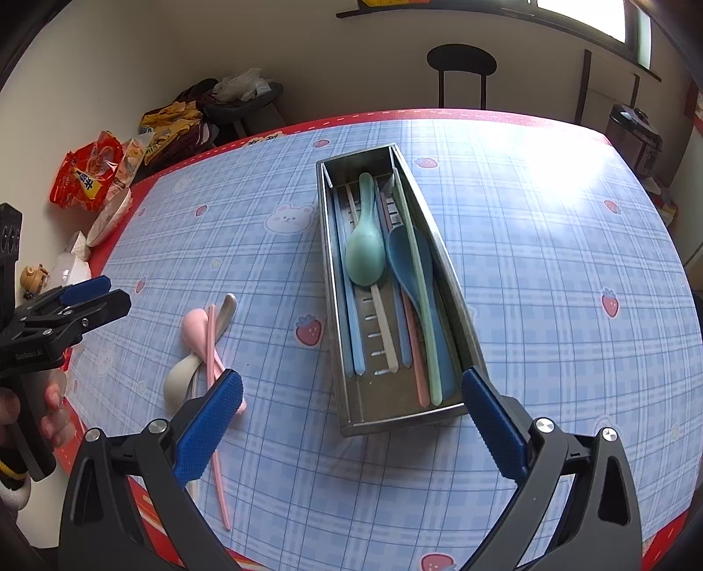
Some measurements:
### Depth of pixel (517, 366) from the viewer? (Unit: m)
0.180 meters

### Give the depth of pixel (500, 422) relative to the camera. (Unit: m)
0.073 meters

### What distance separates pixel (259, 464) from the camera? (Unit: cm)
18.8 centimeters

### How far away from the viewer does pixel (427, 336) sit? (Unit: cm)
18.3 centimeters

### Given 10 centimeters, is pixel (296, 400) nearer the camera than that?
no

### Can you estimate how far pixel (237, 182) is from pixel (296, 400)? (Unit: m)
0.363 meters

